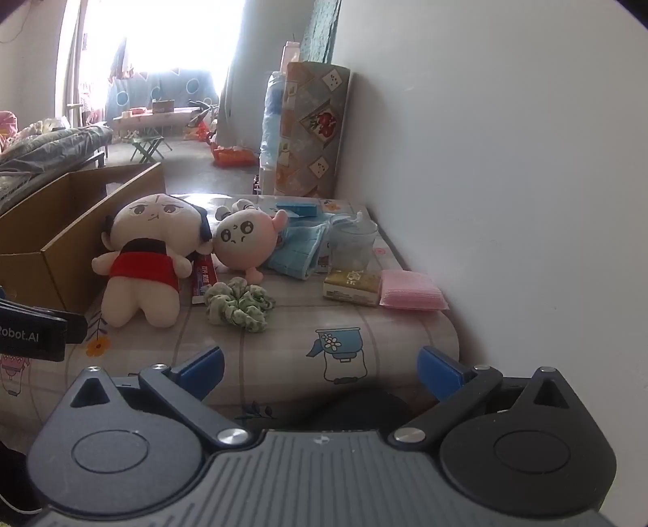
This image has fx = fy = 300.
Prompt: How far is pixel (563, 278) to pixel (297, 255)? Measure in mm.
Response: 333 millimetres

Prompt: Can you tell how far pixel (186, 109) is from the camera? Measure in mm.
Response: 2264 millimetres

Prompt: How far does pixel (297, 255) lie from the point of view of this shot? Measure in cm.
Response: 42.5 centimetres

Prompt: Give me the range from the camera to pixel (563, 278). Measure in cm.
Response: 21.0 centimetres

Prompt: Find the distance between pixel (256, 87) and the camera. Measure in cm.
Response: 215.3 centimetres

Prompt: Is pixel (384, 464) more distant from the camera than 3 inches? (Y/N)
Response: N

